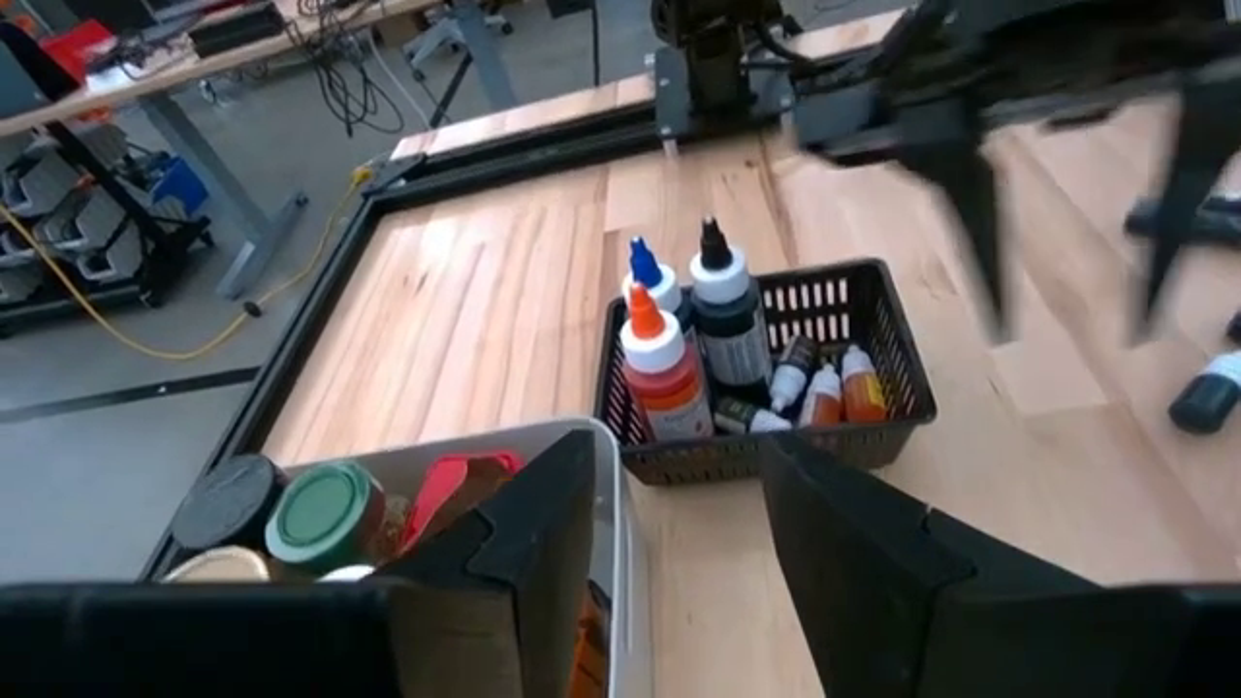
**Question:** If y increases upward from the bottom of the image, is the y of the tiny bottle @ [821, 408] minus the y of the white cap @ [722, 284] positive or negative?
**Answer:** Negative

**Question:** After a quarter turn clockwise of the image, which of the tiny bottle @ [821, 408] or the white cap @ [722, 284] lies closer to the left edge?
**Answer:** The tiny bottle

